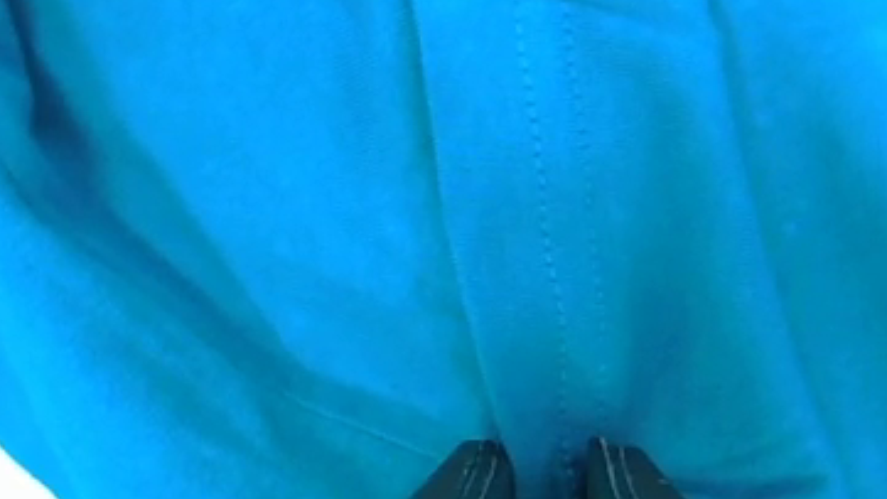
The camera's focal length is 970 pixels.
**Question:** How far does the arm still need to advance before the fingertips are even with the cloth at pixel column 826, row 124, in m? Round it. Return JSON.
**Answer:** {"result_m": 0.03}

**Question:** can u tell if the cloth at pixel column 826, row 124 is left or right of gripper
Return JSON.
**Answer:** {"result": "right"}

